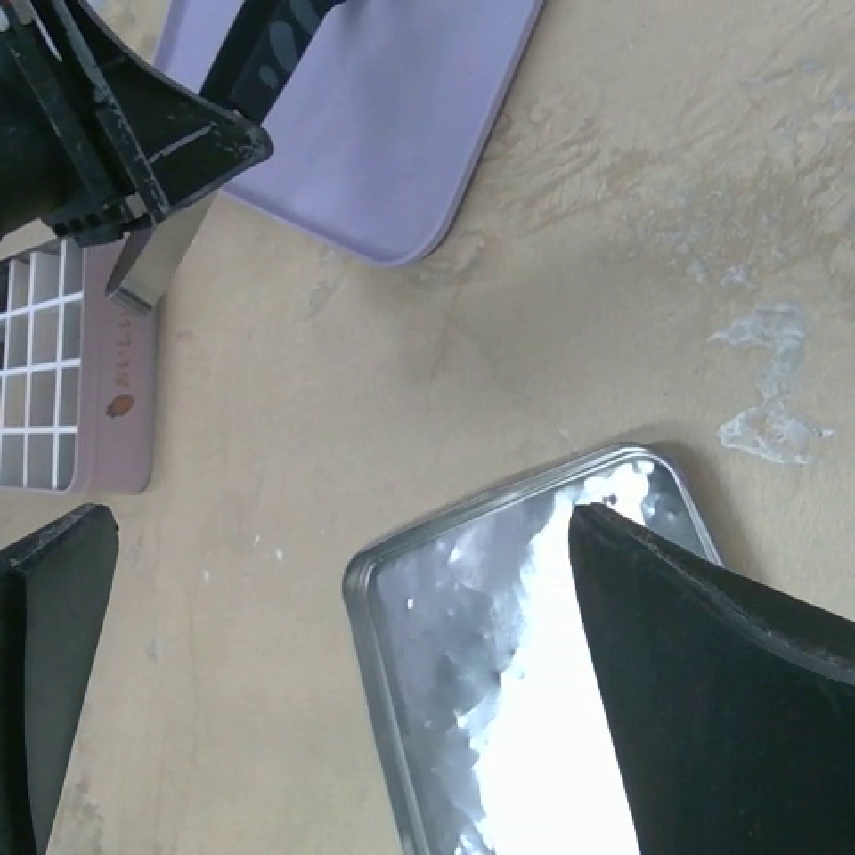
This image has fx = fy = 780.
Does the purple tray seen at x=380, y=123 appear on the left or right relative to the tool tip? Should be right.
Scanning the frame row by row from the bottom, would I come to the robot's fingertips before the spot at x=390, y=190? Yes.
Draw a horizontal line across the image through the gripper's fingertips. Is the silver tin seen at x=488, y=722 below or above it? The silver tin seen at x=488, y=722 appears below the gripper's fingertips in the image.
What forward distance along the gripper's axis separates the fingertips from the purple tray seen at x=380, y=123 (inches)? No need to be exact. About 12 inches.
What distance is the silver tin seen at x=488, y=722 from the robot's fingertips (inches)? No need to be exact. The silver tin seen at x=488, y=722 is 9 inches away.
